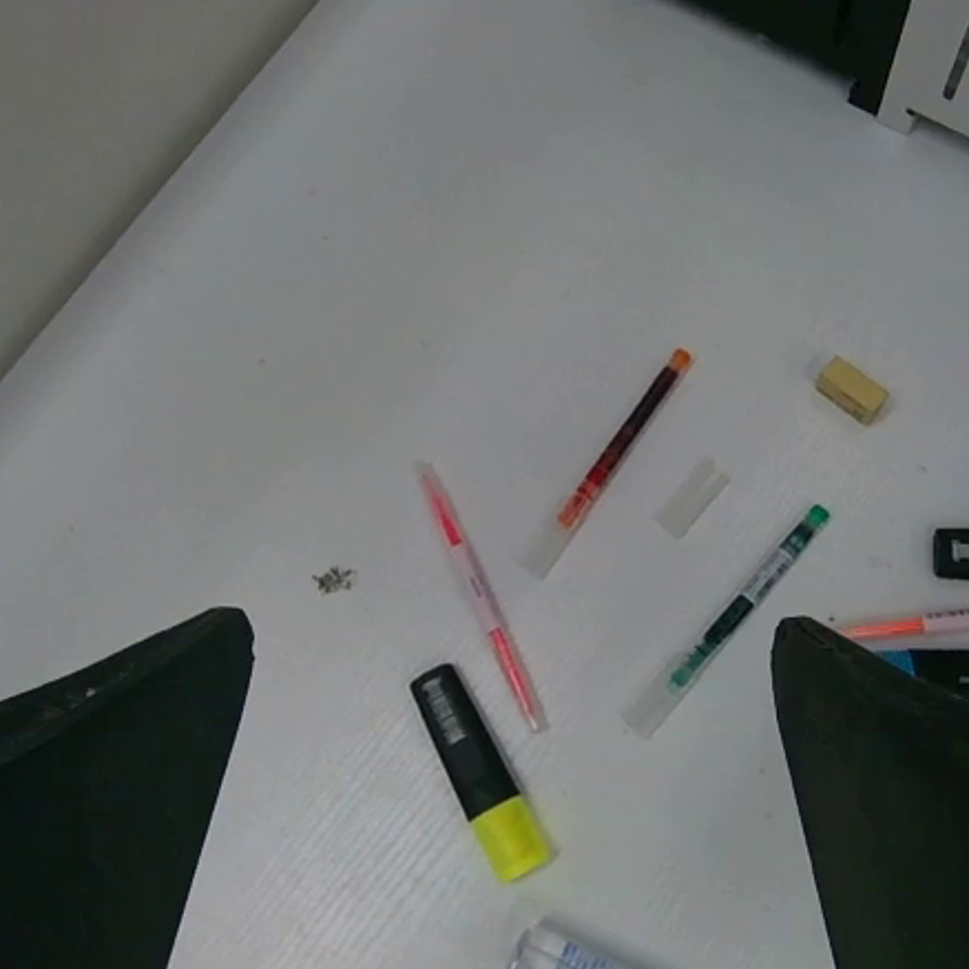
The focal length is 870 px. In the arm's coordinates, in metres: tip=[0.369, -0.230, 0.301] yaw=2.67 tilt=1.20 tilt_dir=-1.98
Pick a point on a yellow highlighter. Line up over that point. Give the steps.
Yellow highlighter: pixel (509, 835)
Where the gripper would land: (625, 749)
Offset right in the image ≈ -0.053 m
Offset up in the image ≈ -0.039 m
Image right, in the arm's axes = (cos(yaw), sin(yaw)) = (cos(2.67), sin(2.67)) = (-0.891, 0.454)
Image up, in the arm's axes = (-sin(yaw), cos(yaw)) = (-0.454, -0.891)
Move = offset right × image right + offset up × image up = -0.053 × (-0.891, 0.454) + (-0.039) × (-0.454, -0.891) = (0.065, 0.011) m
Goal = tip + move = (0.369, -0.230) + (0.065, 0.011) = (0.434, -0.219) m
Length of the move = √(0.065² + 0.011²) = 0.066 m
Lined up before the move (within 0.02 m)? 0.066 ≥ 0.02, so no
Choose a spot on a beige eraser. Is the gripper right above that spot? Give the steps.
Beige eraser: pixel (844, 381)
Where the gripper would land: (625, 749)
Offset right in the image ≈ 0.112 m
Offset up in the image ≈ 0.170 m
Image right, in the arm's axes = (cos(yaw), sin(yaw)) = (cos(2.67), sin(2.67)) = (-0.891, 0.454)
Image up, in the arm's axes = (-sin(yaw), cos(yaw)) = (-0.454, -0.891)
Move = offset right × image right + offset up × image up = 0.112 × (-0.891, 0.454) + 0.170 × (-0.454, -0.891) = (-0.177, -0.101) m
Goal = tip + move = (0.369, -0.230) + (-0.177, -0.101) = (0.192, -0.331) m
Length of the move = √((-0.177)² + (-0.101)²) = 0.204 m
Lined up (within 0.02 m)? 0.204 ≥ 0.02, so no
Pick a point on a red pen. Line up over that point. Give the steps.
Red pen: pixel (441, 507)
Where the gripper would land: (625, 749)
Offset right in the image ≈ -0.093 m
Offset up in the image ≈ 0.123 m
Image right, in the arm's axes = (cos(yaw), sin(yaw)) = (cos(2.67), sin(2.67)) = (-0.891, 0.454)
Image up, in the arm's axes = (-sin(yaw), cos(yaw)) = (-0.454, -0.891)
Move = offset right × image right + offset up × image up = -0.093 × (-0.891, 0.454) + 0.123 × (-0.454, -0.891) = (0.027, -0.152) m
Goal = tip + move = (0.369, -0.230) + (0.027, -0.152) = (0.396, -0.382) m
Length of the move = √(0.027² + (-0.152)²) = 0.154 m
Lined up before the move (within 0.02 m)? 0.154 ≥ 0.02, so no
